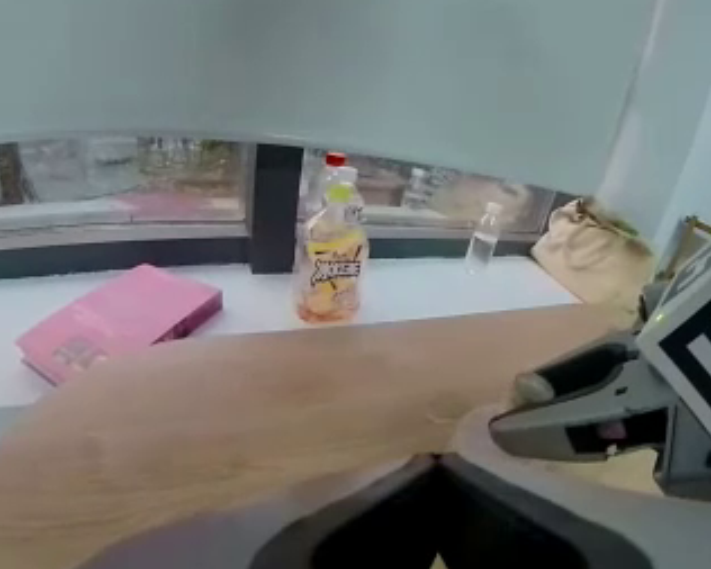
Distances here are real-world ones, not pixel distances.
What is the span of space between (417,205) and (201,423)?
851mm

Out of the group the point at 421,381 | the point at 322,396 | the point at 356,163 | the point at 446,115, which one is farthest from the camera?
the point at 356,163

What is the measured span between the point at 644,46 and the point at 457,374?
107.8cm

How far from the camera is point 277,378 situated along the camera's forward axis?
1.111 ft

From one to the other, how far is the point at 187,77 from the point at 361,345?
0.413 metres

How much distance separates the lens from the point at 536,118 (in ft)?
2.094

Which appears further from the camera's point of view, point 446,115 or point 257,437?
point 446,115

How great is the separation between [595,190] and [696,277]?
0.990 meters

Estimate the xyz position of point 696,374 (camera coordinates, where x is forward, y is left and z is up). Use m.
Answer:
(0.090, -0.132, -0.037)

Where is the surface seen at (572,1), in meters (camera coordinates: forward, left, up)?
(0.503, -0.430, 0.619)

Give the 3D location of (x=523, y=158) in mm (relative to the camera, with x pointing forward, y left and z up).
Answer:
(683, -372, 293)

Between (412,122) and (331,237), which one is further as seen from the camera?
(412,122)

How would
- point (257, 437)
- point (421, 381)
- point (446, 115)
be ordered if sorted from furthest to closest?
point (446, 115) → point (421, 381) → point (257, 437)

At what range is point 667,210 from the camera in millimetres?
678

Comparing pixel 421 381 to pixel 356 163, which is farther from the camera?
pixel 356 163

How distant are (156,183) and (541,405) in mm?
790

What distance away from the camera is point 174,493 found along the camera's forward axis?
221 mm

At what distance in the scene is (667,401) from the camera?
0.358 ft

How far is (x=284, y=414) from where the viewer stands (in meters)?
0.300

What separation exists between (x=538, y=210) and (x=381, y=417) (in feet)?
3.211

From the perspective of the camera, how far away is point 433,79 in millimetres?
522

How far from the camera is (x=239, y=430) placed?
0.918 ft

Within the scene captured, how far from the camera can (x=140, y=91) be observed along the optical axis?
1.268 feet
